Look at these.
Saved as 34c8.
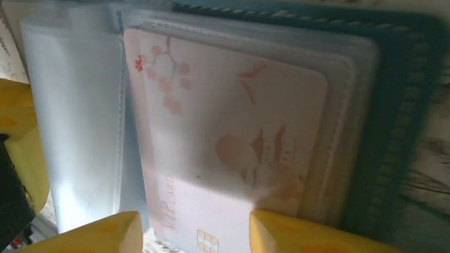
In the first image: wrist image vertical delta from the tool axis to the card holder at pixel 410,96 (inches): 1.9 up
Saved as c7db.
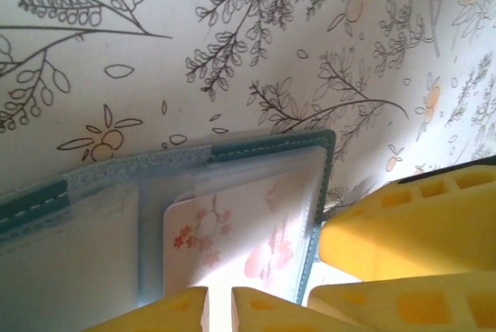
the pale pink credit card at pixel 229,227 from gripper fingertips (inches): 1.0
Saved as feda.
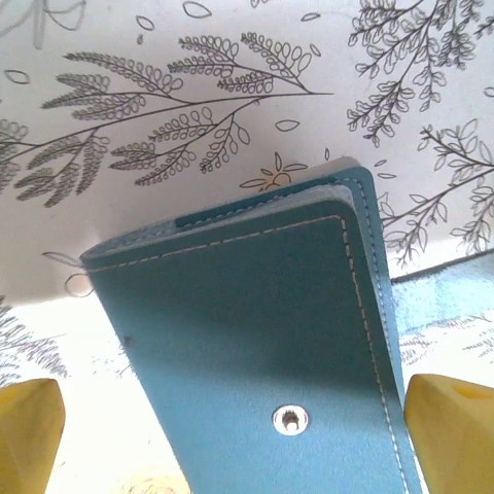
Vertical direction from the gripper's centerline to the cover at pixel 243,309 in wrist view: up
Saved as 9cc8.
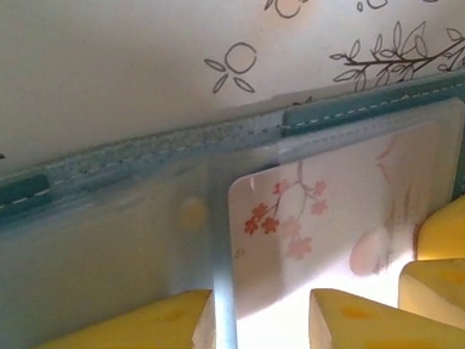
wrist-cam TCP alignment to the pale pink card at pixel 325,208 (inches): 0.5 right, then 0.5 up
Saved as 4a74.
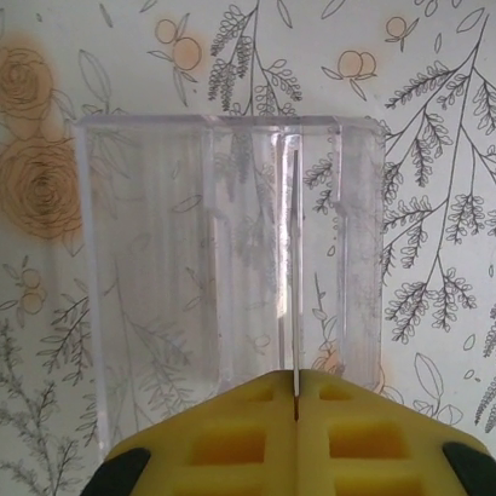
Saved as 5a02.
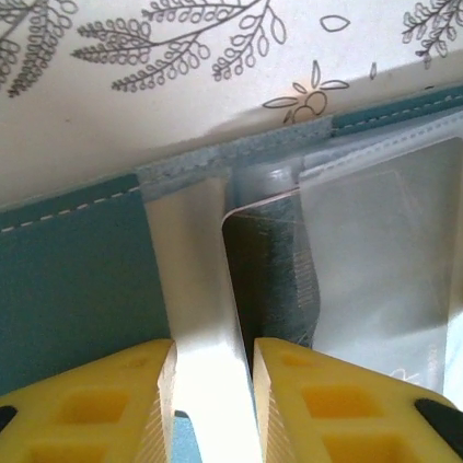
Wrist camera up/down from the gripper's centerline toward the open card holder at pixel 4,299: up
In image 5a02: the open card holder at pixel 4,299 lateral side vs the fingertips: left
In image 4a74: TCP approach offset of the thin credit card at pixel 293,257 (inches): 3.3
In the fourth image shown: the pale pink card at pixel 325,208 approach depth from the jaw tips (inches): 0.6
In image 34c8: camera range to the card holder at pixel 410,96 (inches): 2.3
